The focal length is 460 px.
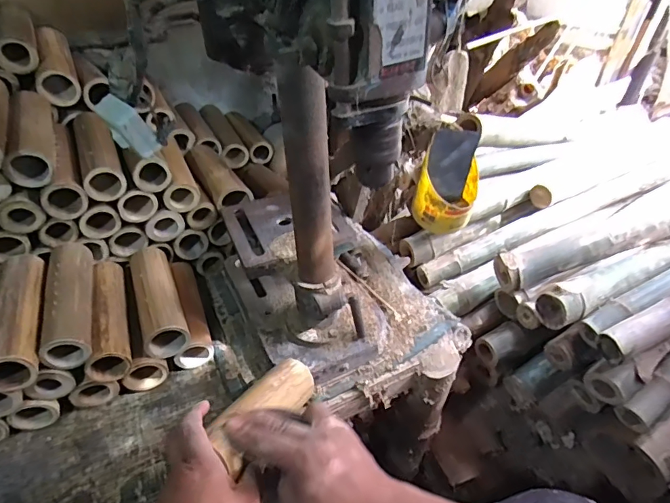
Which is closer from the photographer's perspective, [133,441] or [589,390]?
[133,441]

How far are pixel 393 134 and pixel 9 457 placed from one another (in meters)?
0.580

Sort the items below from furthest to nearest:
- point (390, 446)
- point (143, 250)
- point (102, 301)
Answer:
point (390, 446) > point (143, 250) > point (102, 301)

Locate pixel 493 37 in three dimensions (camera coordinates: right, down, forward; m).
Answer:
(0.444, -0.599, 1.290)

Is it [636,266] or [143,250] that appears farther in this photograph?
[636,266]

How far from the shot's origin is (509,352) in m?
0.782

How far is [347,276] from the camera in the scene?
706mm

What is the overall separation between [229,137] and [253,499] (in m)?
0.681

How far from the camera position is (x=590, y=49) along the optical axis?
1.783 meters

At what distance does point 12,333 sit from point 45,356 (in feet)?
0.140

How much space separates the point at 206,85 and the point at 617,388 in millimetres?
904

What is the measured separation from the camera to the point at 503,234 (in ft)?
2.898

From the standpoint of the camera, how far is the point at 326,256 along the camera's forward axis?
557 millimetres

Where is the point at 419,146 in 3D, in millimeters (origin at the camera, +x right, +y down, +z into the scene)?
(128, -159, 694)

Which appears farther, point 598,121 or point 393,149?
point 598,121

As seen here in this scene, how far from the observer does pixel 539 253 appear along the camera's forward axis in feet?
2.526

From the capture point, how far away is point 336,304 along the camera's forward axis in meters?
0.576

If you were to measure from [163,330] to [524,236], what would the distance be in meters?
0.679

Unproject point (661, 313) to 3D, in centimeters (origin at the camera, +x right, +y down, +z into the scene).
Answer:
(46.1, 8.7, 64.9)

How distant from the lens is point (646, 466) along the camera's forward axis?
68.5cm

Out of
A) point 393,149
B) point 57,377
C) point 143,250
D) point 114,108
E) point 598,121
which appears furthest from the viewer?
point 598,121

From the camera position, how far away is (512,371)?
80.6 centimetres

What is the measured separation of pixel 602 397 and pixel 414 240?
0.390 m
